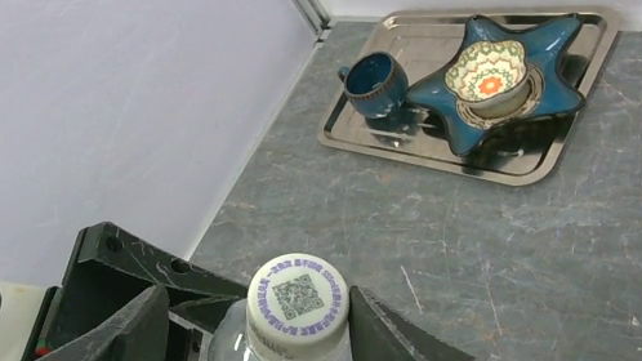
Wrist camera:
Which way should I slide the picture under the crop box to centre the blue star-shaped dish @ (x=545, y=43), right or left? left
Would the part of the metal tray @ (x=520, y=155) survive a crop that discards the right half of the image? no
If the blue star-shaped dish @ (x=545, y=43) were knocked straight sideways toward the closer of the photo's left and right edges, which edge would it head for, left or right? right
